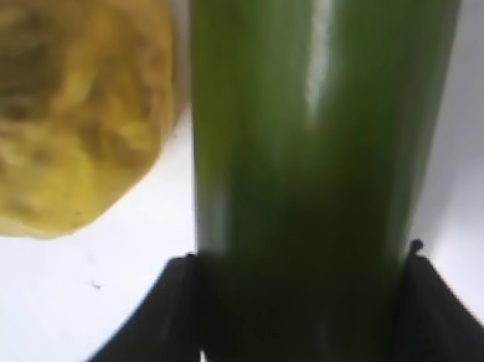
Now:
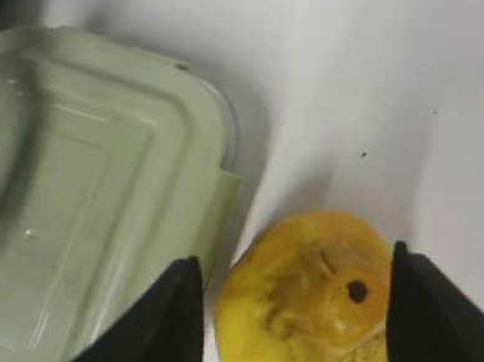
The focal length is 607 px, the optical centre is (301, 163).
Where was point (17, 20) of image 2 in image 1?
out of view
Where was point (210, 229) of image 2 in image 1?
out of view
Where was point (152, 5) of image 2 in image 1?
out of view
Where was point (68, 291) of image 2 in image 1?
out of view
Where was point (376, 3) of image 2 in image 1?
out of view
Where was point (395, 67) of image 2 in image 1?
out of view
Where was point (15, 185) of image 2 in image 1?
out of view
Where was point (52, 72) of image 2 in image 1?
out of view
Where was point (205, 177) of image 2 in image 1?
out of view
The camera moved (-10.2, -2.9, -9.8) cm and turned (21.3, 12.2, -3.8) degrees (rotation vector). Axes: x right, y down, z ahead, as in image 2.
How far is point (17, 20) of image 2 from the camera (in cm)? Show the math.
In image 1: out of view, so can't triangulate
Depth by eye ≈ 28.4 cm
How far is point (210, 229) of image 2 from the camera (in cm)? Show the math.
In image 1: out of view, so can't triangulate
Depth by eye ≈ 20.9 cm
